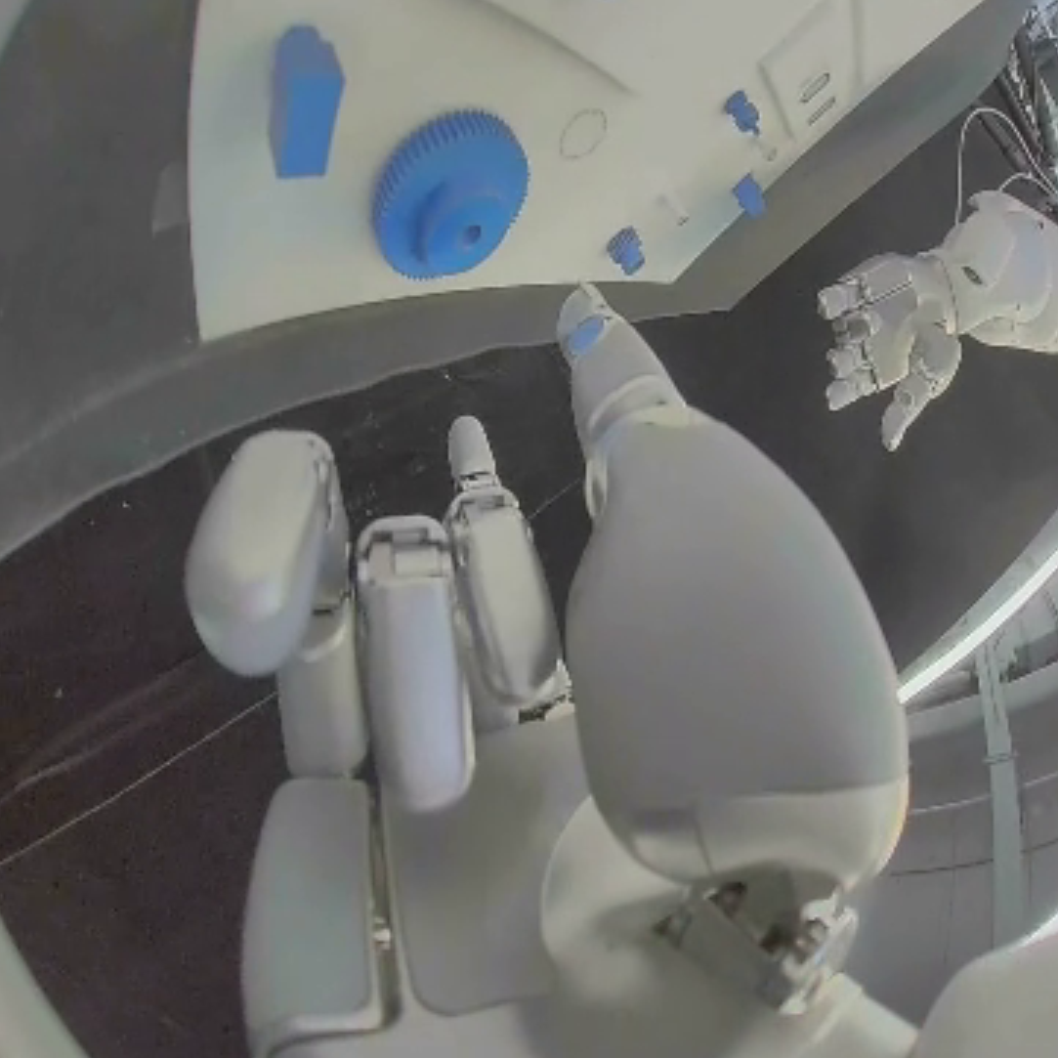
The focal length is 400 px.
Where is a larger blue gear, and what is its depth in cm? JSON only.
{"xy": [452, 189], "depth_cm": 11.5}
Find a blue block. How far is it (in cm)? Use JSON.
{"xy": [297, 101], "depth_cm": 5.3}
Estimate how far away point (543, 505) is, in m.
0.931
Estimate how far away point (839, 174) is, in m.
0.381
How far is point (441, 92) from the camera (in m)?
0.097
